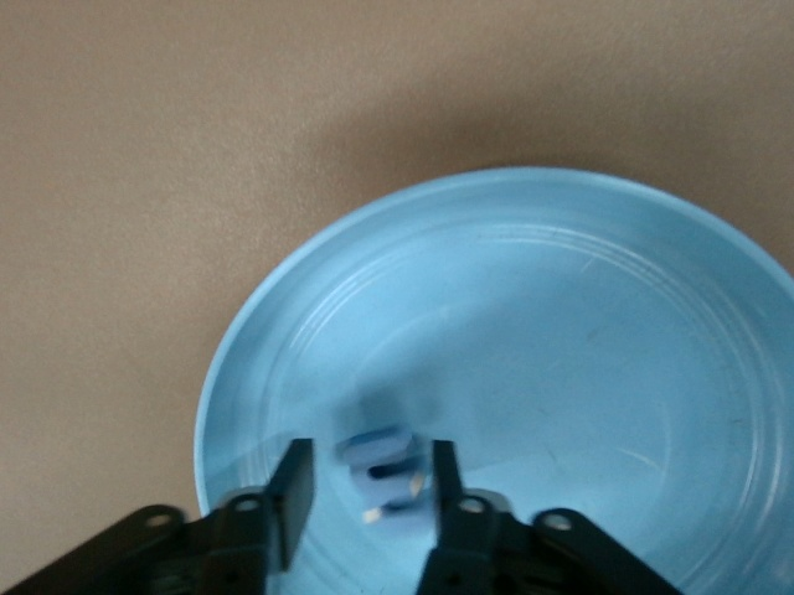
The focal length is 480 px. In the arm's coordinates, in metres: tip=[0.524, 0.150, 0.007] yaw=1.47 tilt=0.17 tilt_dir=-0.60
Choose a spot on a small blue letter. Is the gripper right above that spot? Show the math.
Small blue letter: pixel (382, 471)
Going straight down, the gripper lands at: (372, 479)
Gap right in the picture ~ 0.004 m
Gap up in the picture ~ 0.002 m
Picture right, in the arm's axes = (cos(yaw), sin(yaw)) = (cos(1.47), sin(1.47)) = (0.101, 0.995)
Picture up, in the arm's axes = (-sin(yaw), cos(yaw)) = (-0.995, 0.101)
Move = gap right * picture right + gap up * picture up = 0.004 * (0.101, 0.995) + 0.002 * (-0.995, 0.101) = (-0.002, 0.004) m
Goal = tip + move = (0.524, 0.150) + (-0.002, 0.004) = (0.522, 0.154) m
Length of the move = sqrt((-0.002)**2 + 0.004**2) = 0.004 m
Lined up (within 0.02 m)? 0.004 < 0.02, so yes
